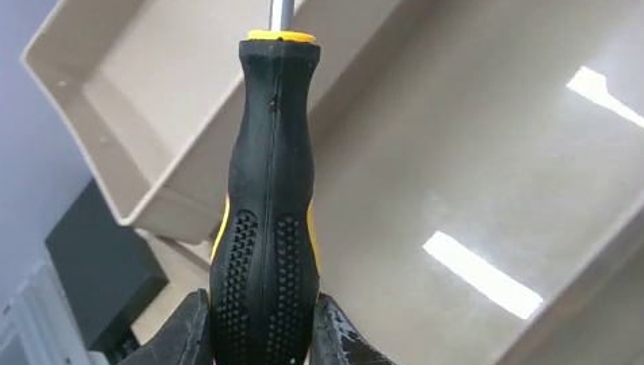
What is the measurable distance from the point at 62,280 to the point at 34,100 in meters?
0.183

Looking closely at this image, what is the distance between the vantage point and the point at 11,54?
49.8 cm

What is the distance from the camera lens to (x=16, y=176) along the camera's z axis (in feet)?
1.840

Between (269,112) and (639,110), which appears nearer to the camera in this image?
(269,112)

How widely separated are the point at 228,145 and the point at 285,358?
0.130 metres

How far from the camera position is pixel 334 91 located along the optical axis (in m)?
0.308

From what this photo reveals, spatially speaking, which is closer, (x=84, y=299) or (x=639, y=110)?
(x=639, y=110)

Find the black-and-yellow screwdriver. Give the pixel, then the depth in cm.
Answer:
(267, 241), 12.2 cm

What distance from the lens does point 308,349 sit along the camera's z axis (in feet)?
0.428

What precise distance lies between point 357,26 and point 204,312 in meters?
0.159

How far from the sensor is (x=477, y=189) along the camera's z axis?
27.4cm

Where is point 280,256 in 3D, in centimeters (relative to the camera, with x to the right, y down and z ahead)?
(-0.9, 1.5, 12.2)

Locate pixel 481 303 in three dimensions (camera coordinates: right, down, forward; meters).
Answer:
(0.068, 0.052, 0.256)

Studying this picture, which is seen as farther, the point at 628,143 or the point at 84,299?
the point at 84,299

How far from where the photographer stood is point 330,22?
0.236 meters

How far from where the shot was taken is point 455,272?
10.49 inches

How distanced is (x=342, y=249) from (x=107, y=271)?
0.331 meters

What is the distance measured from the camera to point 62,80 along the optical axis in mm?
339
